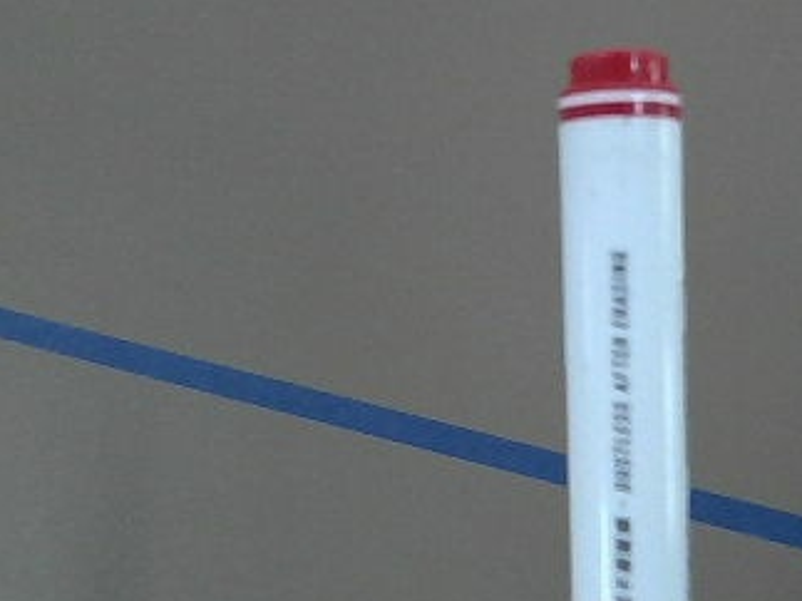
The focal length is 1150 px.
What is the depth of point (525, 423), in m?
0.366
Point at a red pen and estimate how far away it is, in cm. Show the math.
Location: (624, 455)
Endpoints: (566, 452), (685, 450)
Size in pixels = sqrt((685 - 566)**2 + (452 - 450)**2) = 119 px
Real size ~ 1.4 cm
Distance from the camera = focal length * real size / size in pixels = 1150 * 1.4 / 119 = 13.5 cm
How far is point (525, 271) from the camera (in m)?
0.365
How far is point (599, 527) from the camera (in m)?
0.130
